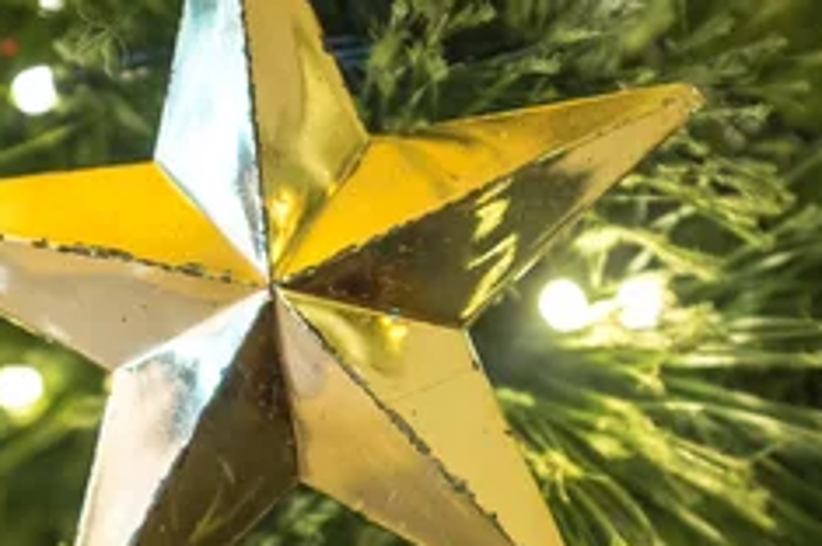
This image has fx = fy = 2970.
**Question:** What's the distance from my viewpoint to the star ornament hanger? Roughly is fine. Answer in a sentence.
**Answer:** The star ornament hanger sits about 17 in away.

